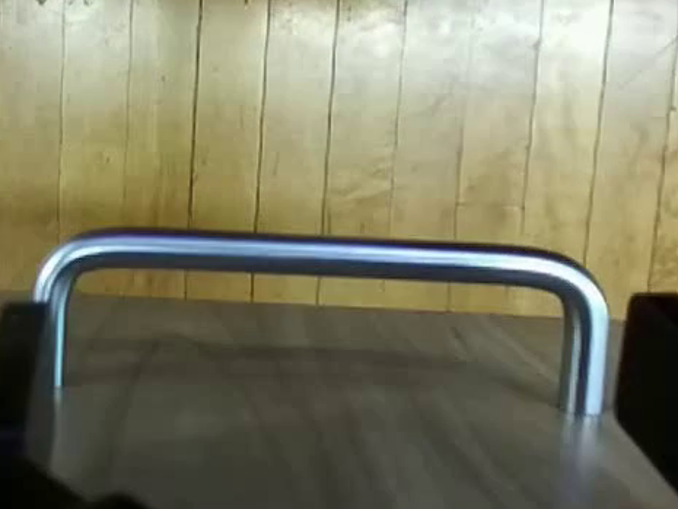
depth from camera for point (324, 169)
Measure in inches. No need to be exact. About 36 inches.
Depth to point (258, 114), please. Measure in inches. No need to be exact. About 35 inches.
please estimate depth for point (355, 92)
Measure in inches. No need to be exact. About 35 inches.
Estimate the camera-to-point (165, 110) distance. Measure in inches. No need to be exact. About 34 inches.
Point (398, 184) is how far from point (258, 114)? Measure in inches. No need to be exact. About 5 inches.
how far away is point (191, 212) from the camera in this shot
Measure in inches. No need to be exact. About 35 inches.
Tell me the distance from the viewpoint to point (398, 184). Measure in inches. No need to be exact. About 36 inches.
